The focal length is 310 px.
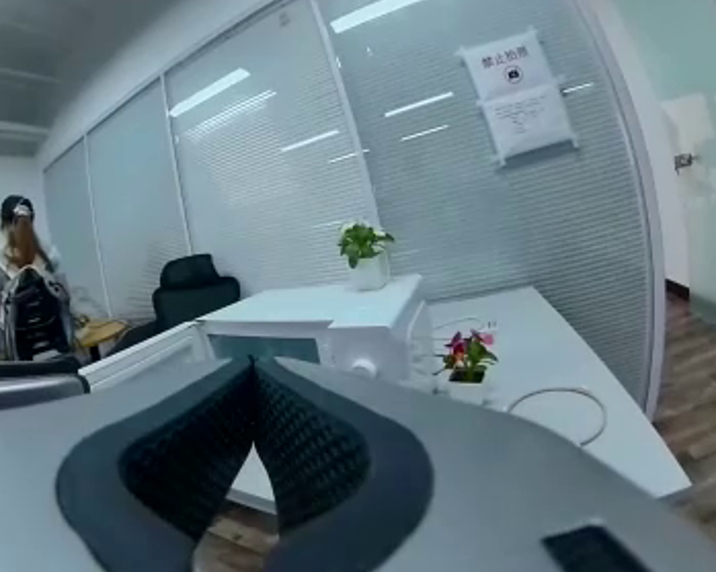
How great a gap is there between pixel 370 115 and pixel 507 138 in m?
0.58

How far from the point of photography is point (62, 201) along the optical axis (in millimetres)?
2072

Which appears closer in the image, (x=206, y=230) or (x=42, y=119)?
(x=206, y=230)

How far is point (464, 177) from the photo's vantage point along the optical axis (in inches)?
49.41

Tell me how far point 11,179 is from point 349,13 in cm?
384.3

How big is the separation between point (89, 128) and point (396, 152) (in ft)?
8.46

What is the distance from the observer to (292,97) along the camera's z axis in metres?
1.32

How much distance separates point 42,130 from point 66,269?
5.363 feet

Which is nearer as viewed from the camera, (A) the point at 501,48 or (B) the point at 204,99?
(A) the point at 501,48

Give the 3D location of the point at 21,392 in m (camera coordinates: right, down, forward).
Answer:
(-0.172, 0.076, 0.108)

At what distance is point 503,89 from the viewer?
1.11 meters

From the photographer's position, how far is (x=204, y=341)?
66.3cm

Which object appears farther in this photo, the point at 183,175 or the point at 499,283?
the point at 183,175

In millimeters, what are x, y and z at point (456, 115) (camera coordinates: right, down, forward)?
(445, -666, 1191)

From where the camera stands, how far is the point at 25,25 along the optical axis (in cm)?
105.4

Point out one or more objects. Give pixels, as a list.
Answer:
- cap [17,208]

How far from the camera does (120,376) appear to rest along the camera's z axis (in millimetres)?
440

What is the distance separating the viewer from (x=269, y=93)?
1336 mm
